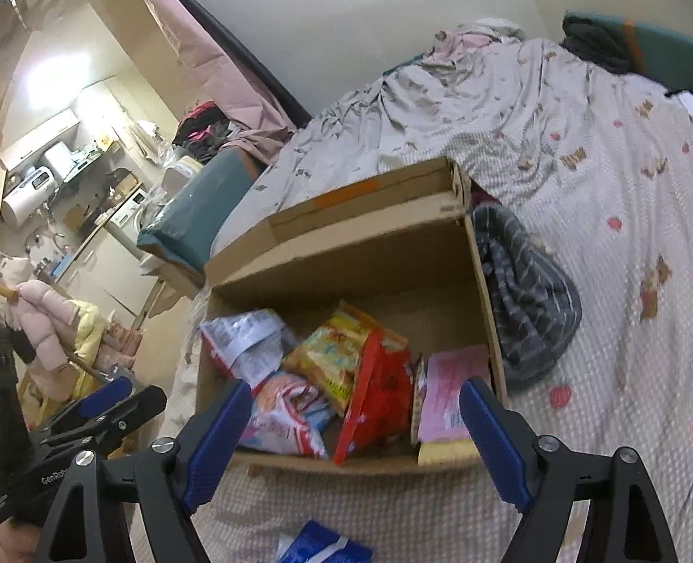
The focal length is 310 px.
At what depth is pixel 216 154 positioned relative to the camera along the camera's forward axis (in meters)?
0.886

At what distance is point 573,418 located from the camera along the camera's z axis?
183 millimetres

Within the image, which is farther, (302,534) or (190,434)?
(302,534)

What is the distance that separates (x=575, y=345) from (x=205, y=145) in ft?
3.574

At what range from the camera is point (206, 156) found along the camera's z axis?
88.1 centimetres

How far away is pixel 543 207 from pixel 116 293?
2817mm

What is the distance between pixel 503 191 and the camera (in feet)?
1.336

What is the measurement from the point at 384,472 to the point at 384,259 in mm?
183

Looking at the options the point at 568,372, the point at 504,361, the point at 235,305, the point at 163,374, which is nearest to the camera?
the point at 568,372

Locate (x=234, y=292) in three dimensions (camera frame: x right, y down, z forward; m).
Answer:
(-0.128, 0.011, 0.337)

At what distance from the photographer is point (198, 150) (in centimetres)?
88.4

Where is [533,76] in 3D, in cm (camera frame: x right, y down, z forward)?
(53.4, -60.9, 62.6)

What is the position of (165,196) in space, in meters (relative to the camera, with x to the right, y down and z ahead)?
(-0.572, -0.277, 0.833)

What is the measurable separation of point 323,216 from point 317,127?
2.782 feet

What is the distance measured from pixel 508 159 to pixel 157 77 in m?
1.858

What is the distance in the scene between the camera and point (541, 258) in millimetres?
279

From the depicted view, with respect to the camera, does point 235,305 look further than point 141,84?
No

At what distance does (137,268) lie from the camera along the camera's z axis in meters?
2.360

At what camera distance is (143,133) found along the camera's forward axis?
7.880 ft

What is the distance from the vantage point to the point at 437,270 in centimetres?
29.8

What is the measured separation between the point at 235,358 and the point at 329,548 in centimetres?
20.2

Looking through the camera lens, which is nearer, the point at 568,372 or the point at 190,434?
the point at 190,434

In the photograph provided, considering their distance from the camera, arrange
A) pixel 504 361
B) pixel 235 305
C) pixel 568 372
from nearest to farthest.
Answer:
1. pixel 568 372
2. pixel 504 361
3. pixel 235 305
